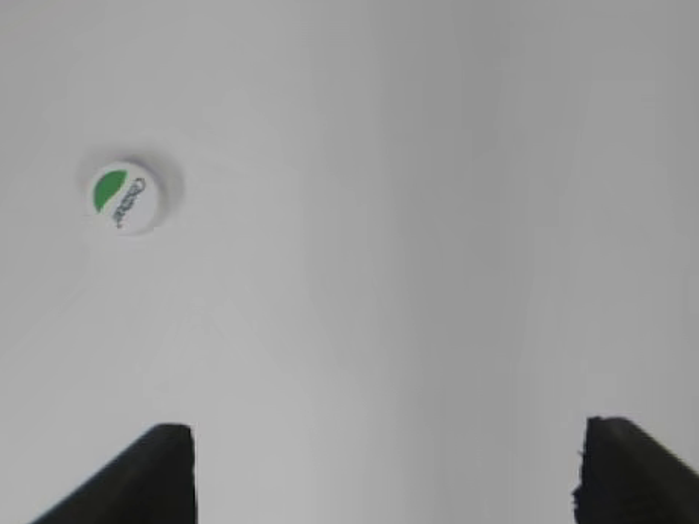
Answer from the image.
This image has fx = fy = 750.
Compute the lateral displacement of the cap near <128, 197> from the center of the fingertips. Round it. 0.11 metres to the left
Would the gripper still be short of the cap near <128, 197> after advancing 0.084 metres in the direction it points? Write 1 for yes and 0 for no. 1
